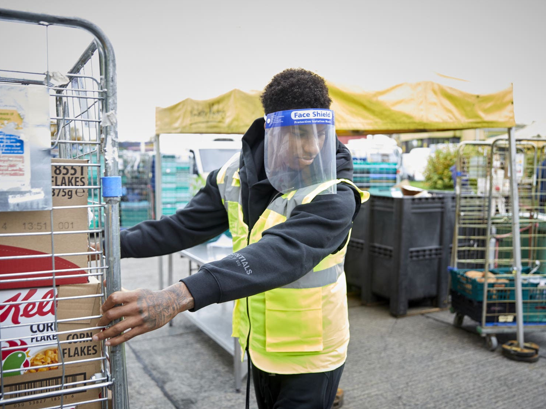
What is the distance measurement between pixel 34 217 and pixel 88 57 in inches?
21.0

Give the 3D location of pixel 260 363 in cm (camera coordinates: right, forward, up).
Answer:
(-5, 186, -65)

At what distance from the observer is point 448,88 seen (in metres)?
4.06

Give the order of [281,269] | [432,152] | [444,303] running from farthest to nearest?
1. [432,152]
2. [444,303]
3. [281,269]

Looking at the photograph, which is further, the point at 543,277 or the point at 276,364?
the point at 543,277

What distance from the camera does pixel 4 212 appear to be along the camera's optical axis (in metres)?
1.24

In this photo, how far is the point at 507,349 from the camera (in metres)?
4.19

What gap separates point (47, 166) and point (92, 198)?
0.62 ft

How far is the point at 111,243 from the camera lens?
1.28m

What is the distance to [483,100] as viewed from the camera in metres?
4.05

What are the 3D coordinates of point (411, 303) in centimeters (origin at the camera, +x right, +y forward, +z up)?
(173, 575, -124)

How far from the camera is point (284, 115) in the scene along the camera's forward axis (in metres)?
1.73

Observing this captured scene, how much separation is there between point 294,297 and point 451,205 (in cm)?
428

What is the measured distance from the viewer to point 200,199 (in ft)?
7.20

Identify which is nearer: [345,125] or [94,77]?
[94,77]

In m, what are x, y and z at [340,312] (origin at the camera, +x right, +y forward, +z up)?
(0.28, 1.92, -0.45)

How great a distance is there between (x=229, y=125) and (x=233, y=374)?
214 cm

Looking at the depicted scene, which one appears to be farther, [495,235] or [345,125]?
[495,235]

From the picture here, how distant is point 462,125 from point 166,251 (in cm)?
313

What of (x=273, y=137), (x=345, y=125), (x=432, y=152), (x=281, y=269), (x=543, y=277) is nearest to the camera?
(x=281, y=269)

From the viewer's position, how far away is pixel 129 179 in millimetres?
10330

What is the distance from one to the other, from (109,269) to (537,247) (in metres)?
4.11

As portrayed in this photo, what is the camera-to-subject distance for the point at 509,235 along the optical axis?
476 cm
